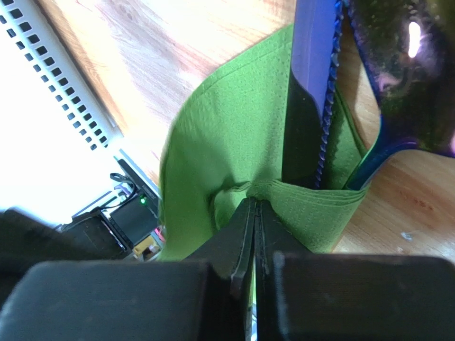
Sideways direction to move the gripper away from the glossy rounded bowl at column 440, row 85?
A) left
B) right
Answer: A
Compared to the utensils at column 310, row 64, does the glossy rounded bowl at column 440, row 85 lie to the left or the right in this wrist-camera image?
A) left
B) right
Answer: B
